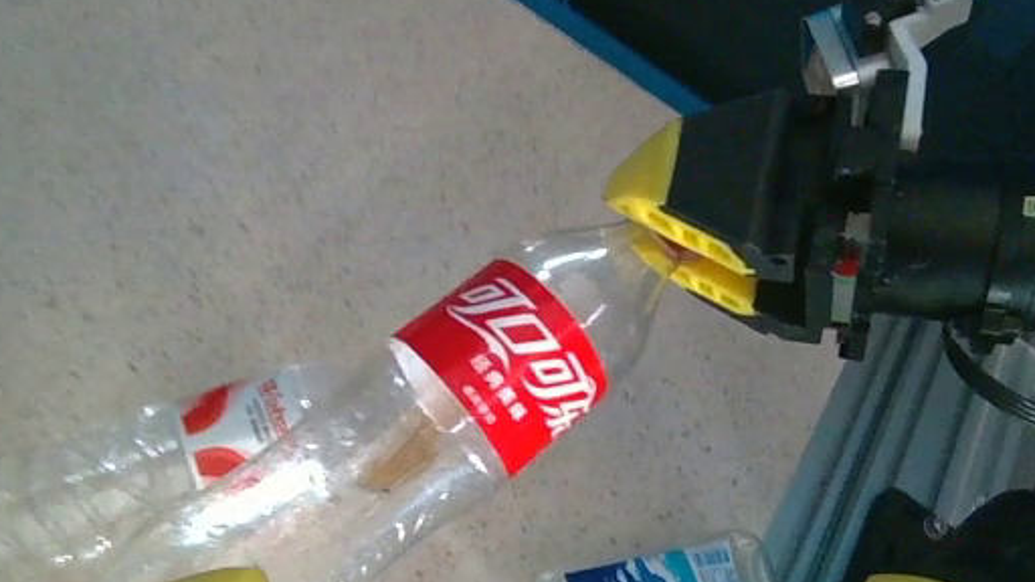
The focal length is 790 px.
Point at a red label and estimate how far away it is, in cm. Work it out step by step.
Position in the image: (514, 356)
Edges: (455, 290), (568, 427)
Size in pixels = sqrt((568 - 455)^2 + (427 - 290)^2) = 178 px
Real size ≈ 5.7 cm
Depth = focal length * real size / size in pixels = 790 * 5.7 / 178 = 25.3 cm
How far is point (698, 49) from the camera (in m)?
0.60
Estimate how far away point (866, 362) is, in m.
0.53
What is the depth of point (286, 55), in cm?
51.6
